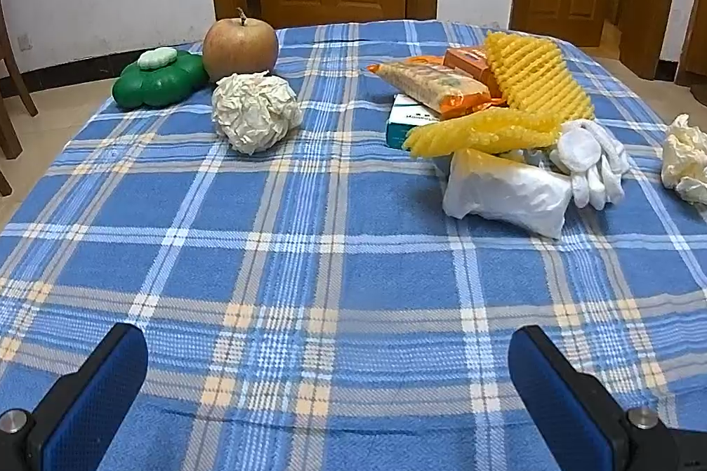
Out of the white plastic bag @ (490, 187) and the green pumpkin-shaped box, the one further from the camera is the green pumpkin-shaped box.
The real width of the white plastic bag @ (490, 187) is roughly 3 centimeters.
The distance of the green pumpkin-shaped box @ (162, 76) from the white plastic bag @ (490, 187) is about 29 centimeters.
